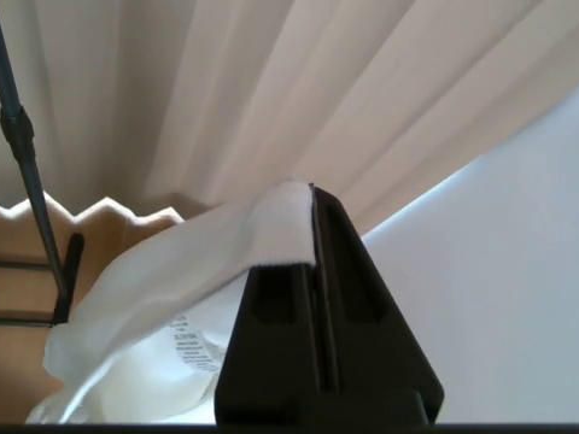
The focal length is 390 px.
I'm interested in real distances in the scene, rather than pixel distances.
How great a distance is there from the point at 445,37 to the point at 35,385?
126.1 centimetres

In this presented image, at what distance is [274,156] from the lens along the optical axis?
1025 millimetres

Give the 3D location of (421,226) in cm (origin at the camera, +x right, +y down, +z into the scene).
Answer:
(40.0, 2.8, 120.3)

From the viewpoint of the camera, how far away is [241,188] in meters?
1.166

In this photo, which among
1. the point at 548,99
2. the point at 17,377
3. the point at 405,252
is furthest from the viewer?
the point at 405,252

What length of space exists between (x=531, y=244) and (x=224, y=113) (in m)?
0.727

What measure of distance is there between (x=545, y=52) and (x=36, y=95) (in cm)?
100.2

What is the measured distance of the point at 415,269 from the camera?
3.916ft

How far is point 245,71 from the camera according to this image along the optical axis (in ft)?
2.505

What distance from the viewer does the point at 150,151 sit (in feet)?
3.239

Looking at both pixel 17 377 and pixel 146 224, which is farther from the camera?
pixel 146 224

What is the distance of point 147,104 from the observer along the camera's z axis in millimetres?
839

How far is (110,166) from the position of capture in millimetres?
1100

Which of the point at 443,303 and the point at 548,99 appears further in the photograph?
the point at 443,303

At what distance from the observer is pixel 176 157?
103.5 centimetres

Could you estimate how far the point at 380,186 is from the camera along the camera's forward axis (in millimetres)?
1155

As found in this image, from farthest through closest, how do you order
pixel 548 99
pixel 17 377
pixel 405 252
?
pixel 405 252
pixel 17 377
pixel 548 99

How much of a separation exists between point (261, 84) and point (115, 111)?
0.357 m

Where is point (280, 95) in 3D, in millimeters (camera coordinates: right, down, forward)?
(-20, -256, 824)

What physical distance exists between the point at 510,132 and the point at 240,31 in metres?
0.650

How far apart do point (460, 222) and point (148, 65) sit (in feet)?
2.785

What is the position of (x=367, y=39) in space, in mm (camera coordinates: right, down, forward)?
(138, -318, 701)
